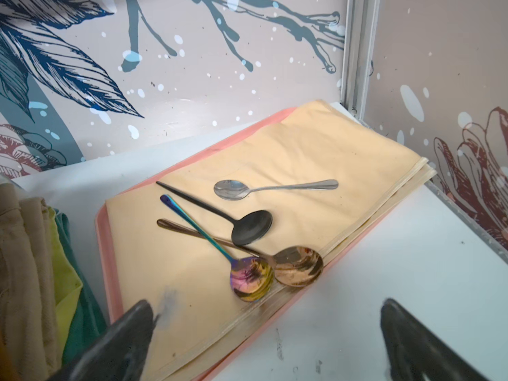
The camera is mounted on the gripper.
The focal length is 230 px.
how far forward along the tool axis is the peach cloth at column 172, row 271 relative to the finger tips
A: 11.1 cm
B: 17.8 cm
A
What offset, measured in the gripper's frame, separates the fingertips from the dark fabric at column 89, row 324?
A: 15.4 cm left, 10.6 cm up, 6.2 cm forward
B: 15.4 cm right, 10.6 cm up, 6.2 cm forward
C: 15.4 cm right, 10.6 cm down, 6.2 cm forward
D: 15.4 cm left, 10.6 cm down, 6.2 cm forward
D
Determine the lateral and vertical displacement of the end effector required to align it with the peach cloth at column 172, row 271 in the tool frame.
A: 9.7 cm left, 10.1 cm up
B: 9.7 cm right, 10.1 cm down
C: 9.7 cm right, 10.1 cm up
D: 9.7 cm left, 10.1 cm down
D
